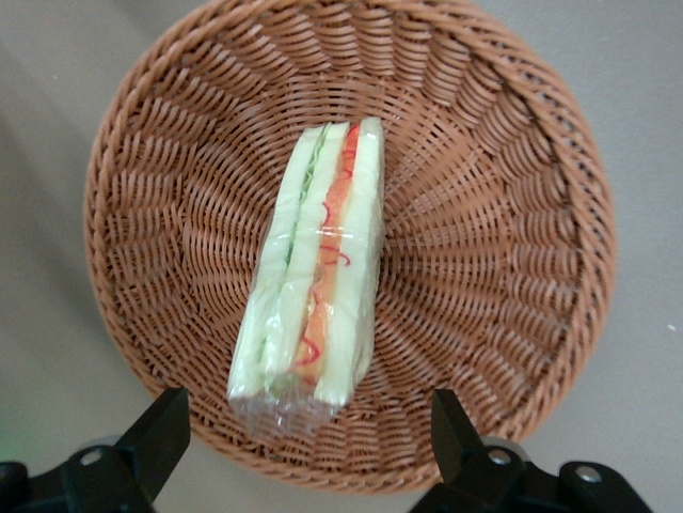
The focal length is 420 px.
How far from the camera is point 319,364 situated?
0.533ft

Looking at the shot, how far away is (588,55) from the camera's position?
0.734 ft

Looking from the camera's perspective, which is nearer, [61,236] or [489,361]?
[489,361]

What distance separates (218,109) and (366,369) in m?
0.17

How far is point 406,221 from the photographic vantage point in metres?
0.25

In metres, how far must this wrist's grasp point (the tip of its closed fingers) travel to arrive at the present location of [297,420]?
0.02

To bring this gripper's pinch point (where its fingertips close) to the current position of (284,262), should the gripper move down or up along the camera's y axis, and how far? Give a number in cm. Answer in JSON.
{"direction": "up", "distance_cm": 5.2}

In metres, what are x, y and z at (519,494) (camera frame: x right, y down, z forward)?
(0.041, 0.054, 0.096)

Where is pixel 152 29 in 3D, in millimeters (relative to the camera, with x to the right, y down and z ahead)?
(-122, -147, 260)

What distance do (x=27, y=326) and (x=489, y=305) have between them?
366 mm

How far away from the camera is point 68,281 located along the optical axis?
32.4 cm

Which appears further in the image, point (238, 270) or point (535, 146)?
point (238, 270)

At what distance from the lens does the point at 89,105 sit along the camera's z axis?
0.922 ft

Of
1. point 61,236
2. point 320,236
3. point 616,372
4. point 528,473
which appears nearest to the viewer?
point 528,473

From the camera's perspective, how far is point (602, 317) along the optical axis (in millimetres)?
205

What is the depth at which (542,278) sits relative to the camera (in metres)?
0.23

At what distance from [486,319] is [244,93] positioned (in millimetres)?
203

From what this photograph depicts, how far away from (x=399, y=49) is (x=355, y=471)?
249 millimetres

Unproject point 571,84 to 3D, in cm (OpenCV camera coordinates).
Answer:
(12.6, -9.8, 22.9)

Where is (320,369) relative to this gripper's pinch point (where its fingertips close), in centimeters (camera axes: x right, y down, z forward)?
(0.3, -1.0, -0.1)

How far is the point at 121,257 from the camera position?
0.844 feet

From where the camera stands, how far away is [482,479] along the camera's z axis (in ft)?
0.32

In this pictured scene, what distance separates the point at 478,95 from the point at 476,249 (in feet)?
0.28

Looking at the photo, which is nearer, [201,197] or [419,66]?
[419,66]

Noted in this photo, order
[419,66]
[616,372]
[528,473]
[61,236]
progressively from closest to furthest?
1. [528,473]
2. [419,66]
3. [616,372]
4. [61,236]

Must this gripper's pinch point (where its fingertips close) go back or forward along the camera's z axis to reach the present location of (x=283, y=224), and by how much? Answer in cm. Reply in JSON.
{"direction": "forward", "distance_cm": 3.1}

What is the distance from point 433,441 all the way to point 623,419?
21.0cm
